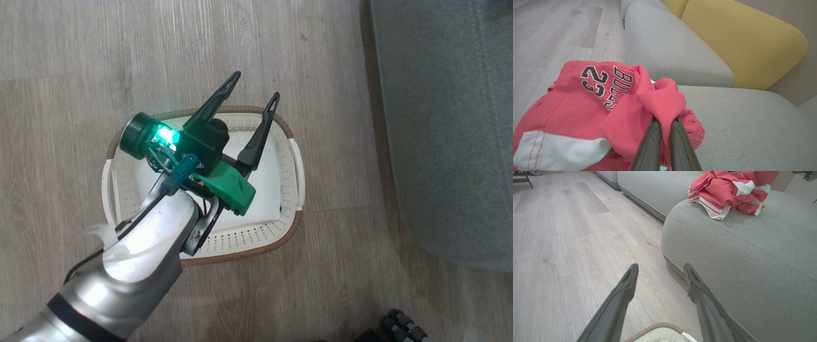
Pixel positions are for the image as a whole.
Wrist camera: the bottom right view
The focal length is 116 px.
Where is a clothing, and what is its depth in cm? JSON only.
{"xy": [722, 194], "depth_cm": 31.2}
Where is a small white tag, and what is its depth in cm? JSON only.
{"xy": [758, 210], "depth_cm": 34.2}
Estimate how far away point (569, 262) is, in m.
0.60
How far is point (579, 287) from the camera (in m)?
0.51
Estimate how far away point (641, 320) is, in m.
0.44
